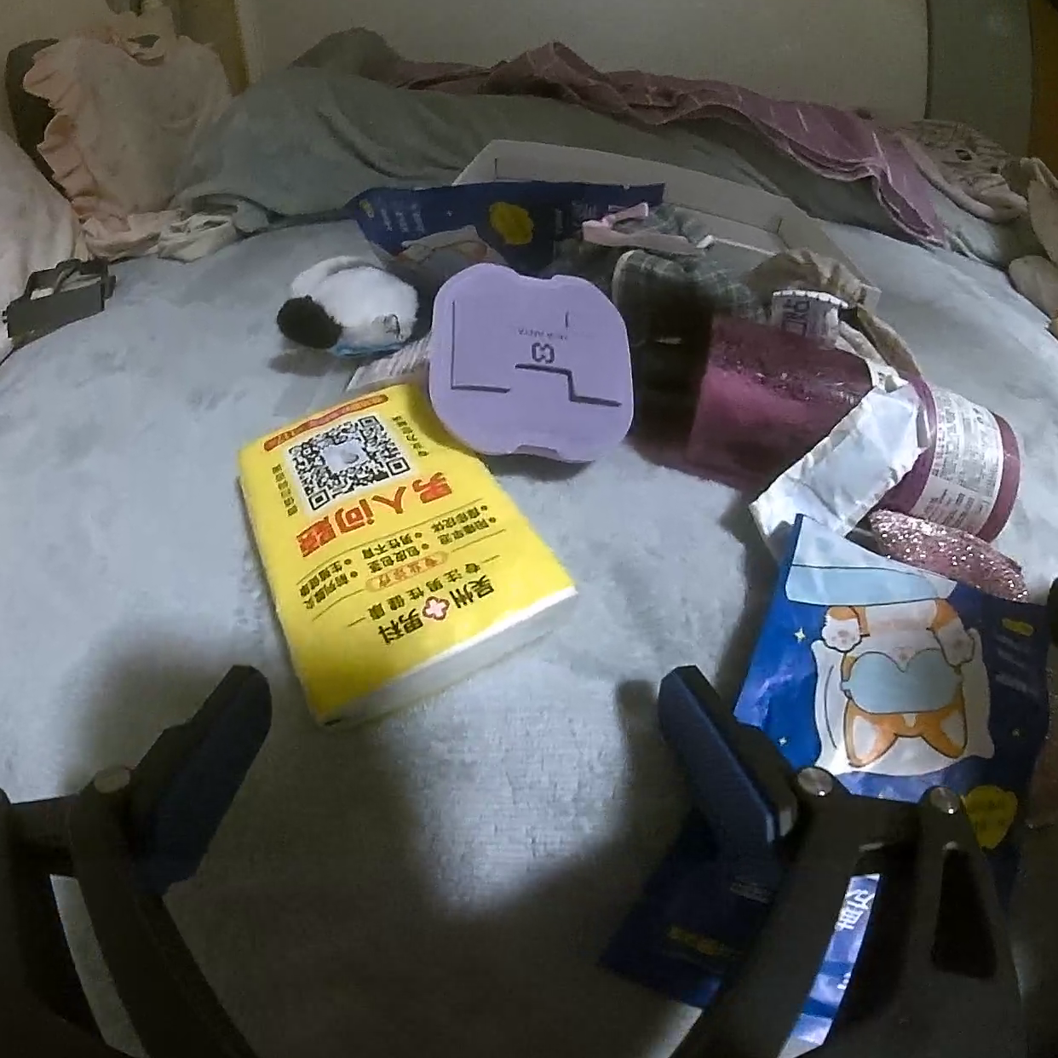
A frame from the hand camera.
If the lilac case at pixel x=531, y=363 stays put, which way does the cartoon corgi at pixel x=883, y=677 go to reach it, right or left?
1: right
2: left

2

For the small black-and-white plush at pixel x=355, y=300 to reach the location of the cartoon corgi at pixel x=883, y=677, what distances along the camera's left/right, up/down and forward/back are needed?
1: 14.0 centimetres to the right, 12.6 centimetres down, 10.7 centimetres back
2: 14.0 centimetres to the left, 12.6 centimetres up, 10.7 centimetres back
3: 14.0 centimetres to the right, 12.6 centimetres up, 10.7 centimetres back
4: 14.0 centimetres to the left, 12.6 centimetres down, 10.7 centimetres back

1

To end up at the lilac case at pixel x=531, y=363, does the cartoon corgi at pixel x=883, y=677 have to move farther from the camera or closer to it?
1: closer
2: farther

2

